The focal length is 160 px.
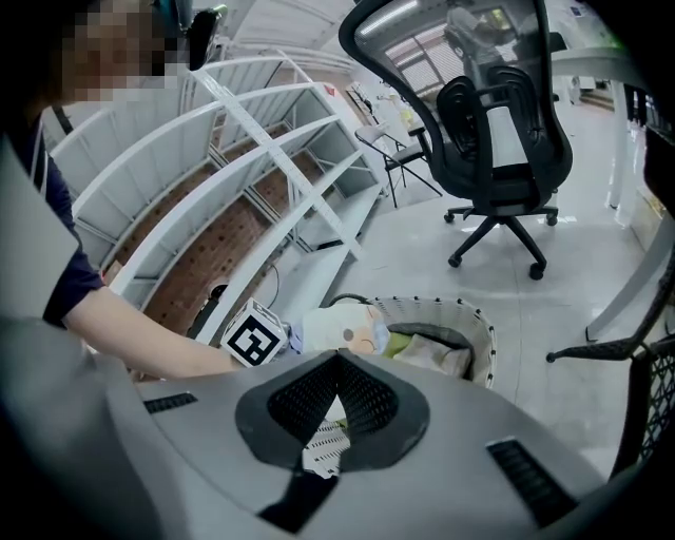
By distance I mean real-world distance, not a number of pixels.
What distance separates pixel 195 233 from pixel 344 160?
4.855ft

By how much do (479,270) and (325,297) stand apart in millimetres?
973

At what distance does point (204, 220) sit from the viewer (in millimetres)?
926

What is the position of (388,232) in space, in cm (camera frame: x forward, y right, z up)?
(122.8, 40.0, 30.2)

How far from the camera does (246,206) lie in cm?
121.9

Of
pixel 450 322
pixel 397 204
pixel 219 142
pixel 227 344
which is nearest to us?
pixel 227 344

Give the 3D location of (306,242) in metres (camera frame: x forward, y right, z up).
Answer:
(1.579, -0.328, 0.285)

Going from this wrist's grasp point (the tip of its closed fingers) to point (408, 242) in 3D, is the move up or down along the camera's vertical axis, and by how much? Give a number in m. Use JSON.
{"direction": "up", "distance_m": 0.243}

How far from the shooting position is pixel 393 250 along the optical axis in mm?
1059

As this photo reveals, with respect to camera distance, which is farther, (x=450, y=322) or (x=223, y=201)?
(x=223, y=201)

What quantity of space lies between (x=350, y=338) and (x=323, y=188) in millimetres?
1061

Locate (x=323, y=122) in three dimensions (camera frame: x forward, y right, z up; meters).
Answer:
(1.044, -0.129, 1.228)

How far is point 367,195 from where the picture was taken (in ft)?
5.067

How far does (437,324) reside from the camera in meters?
0.342

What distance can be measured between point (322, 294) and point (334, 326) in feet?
2.548

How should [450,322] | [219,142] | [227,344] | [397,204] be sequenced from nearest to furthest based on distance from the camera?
[227,344]
[450,322]
[219,142]
[397,204]

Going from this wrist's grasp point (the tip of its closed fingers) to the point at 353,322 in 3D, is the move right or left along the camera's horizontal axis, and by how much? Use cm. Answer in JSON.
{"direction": "right", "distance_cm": 3.0}

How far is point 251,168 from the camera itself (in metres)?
0.815

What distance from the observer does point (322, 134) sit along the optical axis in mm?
1431

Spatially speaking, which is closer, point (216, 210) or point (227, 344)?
point (227, 344)

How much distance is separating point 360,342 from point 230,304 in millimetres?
657

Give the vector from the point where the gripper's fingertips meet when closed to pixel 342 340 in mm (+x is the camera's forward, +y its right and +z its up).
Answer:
(114, 12, -49)

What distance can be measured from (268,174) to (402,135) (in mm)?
3253

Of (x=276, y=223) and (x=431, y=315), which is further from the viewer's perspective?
(x=276, y=223)

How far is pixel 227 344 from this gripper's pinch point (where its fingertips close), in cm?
14.8

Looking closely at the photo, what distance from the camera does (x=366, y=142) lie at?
3.450 feet

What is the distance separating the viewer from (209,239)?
1019 millimetres
